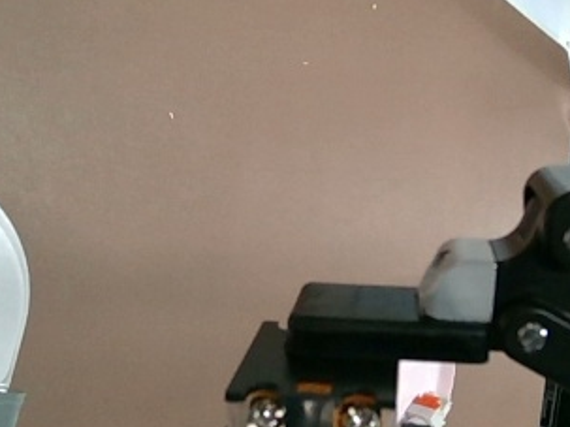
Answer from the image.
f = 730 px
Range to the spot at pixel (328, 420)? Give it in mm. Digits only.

120

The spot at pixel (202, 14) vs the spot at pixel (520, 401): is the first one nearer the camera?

Yes

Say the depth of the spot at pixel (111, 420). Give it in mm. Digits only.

551

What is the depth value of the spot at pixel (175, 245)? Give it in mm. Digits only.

582

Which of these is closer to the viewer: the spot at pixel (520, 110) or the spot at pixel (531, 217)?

spot at pixel (531, 217)

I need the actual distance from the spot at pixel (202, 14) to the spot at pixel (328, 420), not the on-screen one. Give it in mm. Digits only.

508

